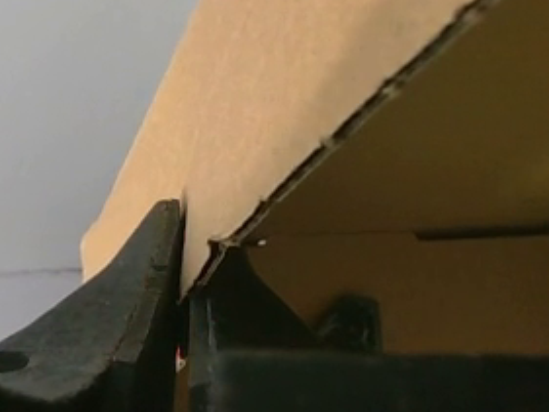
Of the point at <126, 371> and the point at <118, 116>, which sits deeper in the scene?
The point at <118, 116>

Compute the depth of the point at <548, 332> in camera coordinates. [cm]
28.8 centimeters

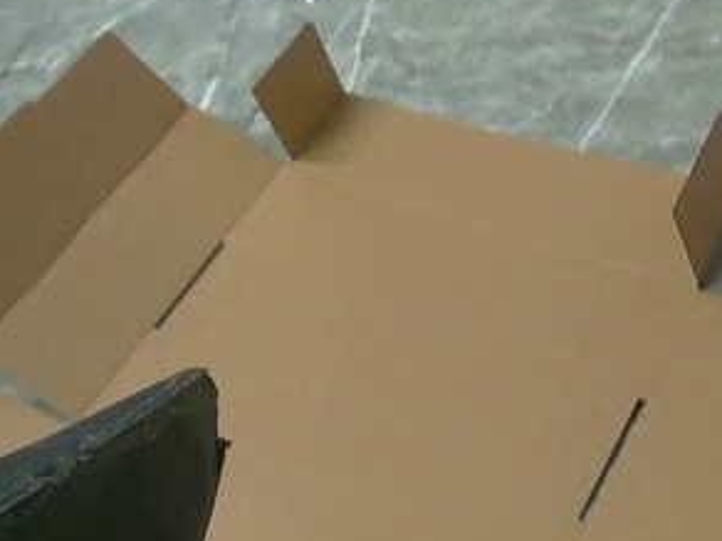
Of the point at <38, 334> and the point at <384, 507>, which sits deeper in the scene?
The point at <38, 334>

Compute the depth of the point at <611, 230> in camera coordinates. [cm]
47.1 centimeters

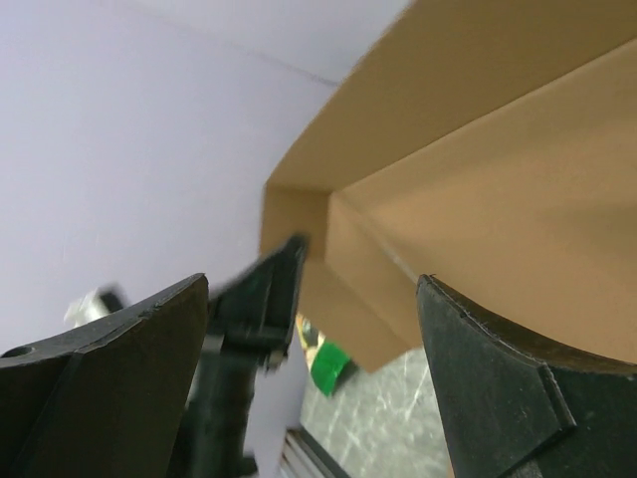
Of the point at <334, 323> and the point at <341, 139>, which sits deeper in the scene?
The point at <334, 323>

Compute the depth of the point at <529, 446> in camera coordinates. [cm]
6.7 centimeters

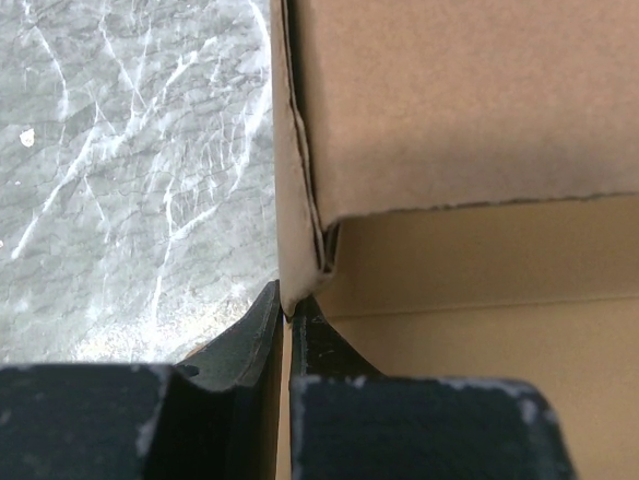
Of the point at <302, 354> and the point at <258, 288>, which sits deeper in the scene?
The point at <258, 288>

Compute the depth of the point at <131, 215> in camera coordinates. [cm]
23.0 centimeters

